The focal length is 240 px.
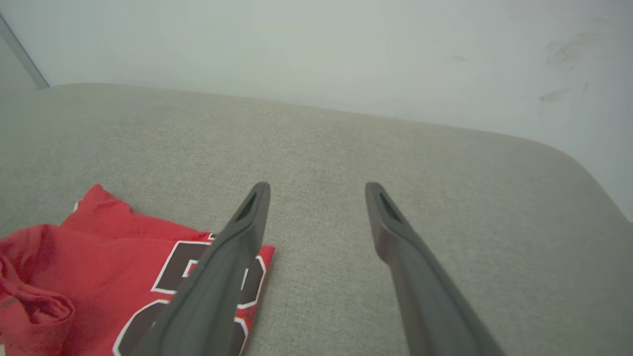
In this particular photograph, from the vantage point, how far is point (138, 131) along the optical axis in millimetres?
352

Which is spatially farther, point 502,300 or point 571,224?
point 571,224

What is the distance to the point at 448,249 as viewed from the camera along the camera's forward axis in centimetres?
22.5

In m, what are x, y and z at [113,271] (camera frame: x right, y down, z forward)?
(-0.160, 0.076, 0.185)

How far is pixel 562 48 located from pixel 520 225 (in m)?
0.409

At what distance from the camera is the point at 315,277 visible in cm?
20.2

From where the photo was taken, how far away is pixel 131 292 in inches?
6.84

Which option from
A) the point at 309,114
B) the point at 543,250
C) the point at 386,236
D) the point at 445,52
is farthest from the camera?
the point at 445,52

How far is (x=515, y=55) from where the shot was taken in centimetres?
44.5

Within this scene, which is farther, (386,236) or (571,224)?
(571,224)

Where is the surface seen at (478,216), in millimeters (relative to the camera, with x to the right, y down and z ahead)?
(175, 45, 255)

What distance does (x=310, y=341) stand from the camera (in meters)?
0.172

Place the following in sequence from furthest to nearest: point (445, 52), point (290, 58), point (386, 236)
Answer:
point (290, 58), point (445, 52), point (386, 236)

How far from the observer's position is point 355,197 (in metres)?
0.265

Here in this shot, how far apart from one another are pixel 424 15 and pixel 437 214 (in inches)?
15.57

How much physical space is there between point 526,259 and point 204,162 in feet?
1.192

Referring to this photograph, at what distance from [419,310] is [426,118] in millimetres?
580

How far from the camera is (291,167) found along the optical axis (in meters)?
0.298

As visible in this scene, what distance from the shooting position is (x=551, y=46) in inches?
16.55

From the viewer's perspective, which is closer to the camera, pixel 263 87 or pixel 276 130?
pixel 276 130

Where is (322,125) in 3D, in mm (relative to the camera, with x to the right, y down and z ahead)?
(12, -79, 382)

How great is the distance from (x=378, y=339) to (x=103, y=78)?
966 mm

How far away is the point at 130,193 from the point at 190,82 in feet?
1.596
